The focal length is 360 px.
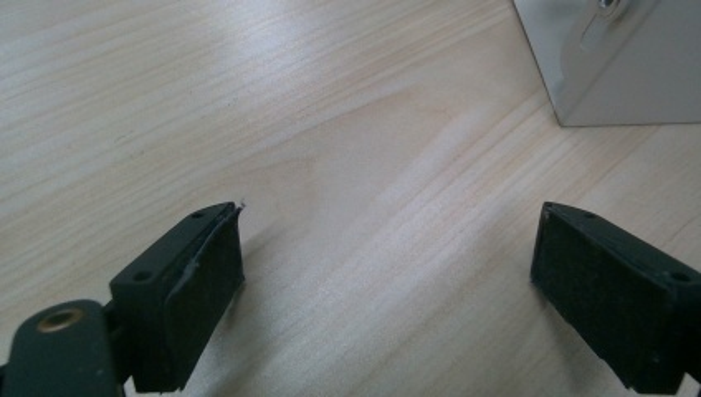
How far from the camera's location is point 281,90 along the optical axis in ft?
0.49

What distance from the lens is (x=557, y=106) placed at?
0.470ft

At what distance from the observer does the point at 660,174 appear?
13.2cm

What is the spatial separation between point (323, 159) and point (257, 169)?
2.4cm

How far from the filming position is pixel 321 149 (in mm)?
136

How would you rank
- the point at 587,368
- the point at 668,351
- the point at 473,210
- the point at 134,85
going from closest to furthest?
the point at 668,351 < the point at 587,368 < the point at 473,210 < the point at 134,85

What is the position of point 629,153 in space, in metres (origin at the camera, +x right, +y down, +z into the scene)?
(0.107, -0.018, 0.136)

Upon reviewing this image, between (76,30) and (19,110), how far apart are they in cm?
4.6

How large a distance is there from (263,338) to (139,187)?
0.232ft

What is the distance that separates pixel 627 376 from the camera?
0.07 metres

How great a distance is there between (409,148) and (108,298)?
0.368 feet

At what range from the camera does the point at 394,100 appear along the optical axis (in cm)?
14.7

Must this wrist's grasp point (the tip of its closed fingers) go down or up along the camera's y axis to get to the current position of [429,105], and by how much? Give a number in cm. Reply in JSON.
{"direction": "up", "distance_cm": 4.6}

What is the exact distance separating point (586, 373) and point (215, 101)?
0.518 feet

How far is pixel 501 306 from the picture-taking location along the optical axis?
110 mm

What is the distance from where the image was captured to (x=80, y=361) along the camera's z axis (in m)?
0.05

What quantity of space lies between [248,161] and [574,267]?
107mm

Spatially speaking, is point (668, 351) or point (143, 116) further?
point (143, 116)

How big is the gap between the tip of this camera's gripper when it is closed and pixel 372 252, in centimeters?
1.1

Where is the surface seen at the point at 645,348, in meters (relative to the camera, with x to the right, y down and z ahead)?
(0.053, 0.027, 0.064)

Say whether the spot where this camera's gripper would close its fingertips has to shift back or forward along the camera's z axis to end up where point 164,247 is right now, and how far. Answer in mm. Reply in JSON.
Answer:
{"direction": "back", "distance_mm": 45}

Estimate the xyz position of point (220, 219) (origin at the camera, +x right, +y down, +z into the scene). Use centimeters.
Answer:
(-2.9, 0.5, 8.1)

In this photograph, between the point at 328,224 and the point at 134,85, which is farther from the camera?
the point at 134,85

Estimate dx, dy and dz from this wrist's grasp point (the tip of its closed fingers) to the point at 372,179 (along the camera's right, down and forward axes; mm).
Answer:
(-2, -14, 17)

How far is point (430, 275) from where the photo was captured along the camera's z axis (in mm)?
114

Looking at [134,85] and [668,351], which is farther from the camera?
[134,85]

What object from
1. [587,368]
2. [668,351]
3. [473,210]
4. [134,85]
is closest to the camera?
[668,351]
